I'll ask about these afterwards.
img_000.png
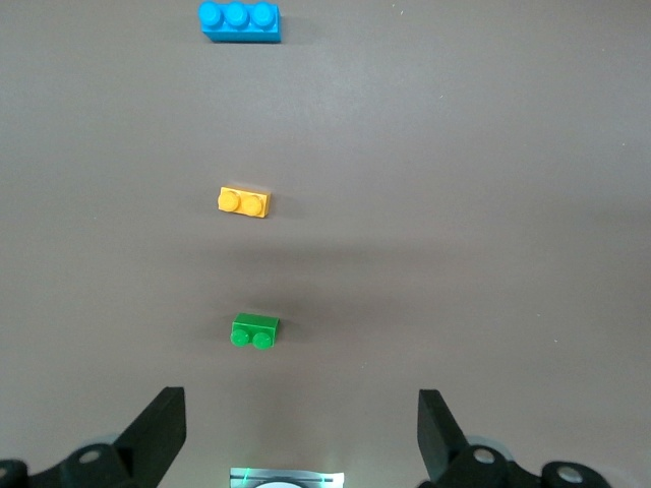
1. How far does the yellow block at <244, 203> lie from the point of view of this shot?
Maybe 529 mm.
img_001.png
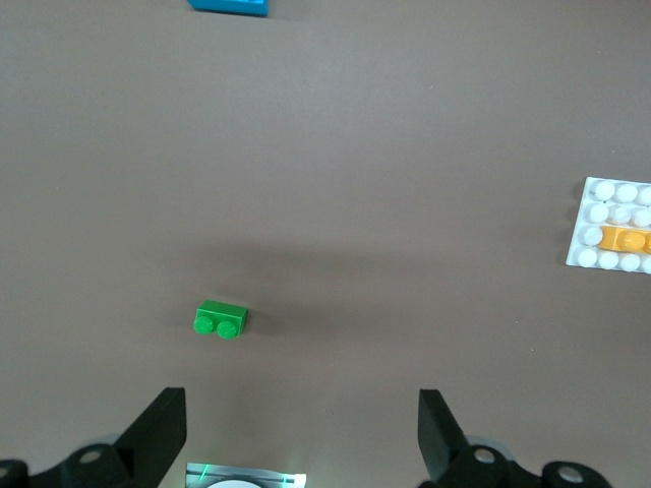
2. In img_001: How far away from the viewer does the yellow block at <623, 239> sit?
Its depth is about 548 mm.
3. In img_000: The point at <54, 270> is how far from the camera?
The depth is 594 mm.
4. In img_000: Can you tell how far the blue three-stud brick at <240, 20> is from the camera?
I'd estimate 469 mm.
